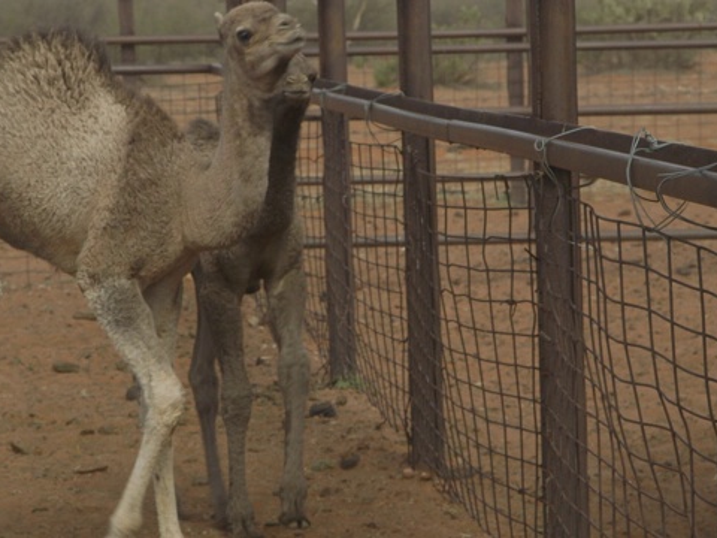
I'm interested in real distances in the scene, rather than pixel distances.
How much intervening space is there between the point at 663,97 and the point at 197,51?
8.11 metres

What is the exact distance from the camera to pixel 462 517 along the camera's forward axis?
5.87 m

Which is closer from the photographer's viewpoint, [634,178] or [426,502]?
[634,178]

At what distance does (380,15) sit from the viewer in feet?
90.5

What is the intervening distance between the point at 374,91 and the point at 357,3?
77.3 feet

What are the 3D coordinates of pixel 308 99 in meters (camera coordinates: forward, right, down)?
(4.85, -0.15, -0.50)

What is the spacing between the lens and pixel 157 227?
510cm

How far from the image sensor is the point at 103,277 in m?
5.05

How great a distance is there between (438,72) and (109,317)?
1742 cm

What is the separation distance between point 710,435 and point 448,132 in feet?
7.71

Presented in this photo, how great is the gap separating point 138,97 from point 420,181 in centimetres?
126

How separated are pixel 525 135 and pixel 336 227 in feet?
10.4

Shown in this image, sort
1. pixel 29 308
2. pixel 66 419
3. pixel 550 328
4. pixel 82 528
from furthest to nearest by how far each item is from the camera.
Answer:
pixel 29 308 → pixel 66 419 → pixel 82 528 → pixel 550 328

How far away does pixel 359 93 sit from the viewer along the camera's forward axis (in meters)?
6.79

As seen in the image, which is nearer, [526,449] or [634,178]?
[634,178]

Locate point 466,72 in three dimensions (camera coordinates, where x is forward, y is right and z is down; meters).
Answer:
(21.58, 1.42, -2.57)

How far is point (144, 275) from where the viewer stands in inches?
203

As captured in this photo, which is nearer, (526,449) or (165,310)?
(165,310)

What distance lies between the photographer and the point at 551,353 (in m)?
4.72

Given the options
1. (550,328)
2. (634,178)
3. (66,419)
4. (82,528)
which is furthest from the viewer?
(66,419)

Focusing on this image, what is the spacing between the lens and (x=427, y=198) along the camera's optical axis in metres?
6.11

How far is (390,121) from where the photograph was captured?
6005 millimetres

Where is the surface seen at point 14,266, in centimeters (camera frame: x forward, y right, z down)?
(1137, -238, -2)
